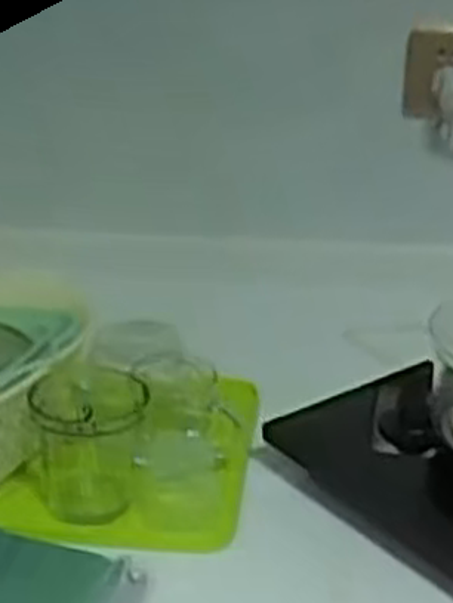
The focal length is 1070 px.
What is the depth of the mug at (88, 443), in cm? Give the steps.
Edge pixels: (88, 363), (88, 524)
Real span ≈ 12.3 cm
Span in pixels = 524 - 363 = 161 px
Depth = focal length × real span / span in pixels = 1070 × 12.3 / 161 = 81.7 cm
